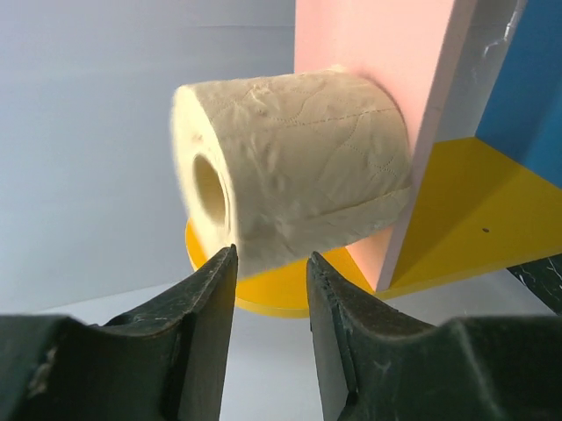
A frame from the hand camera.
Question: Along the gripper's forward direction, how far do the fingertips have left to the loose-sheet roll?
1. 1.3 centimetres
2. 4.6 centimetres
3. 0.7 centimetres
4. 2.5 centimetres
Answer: 2.

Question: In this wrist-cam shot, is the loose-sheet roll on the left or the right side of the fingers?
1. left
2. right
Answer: 2.

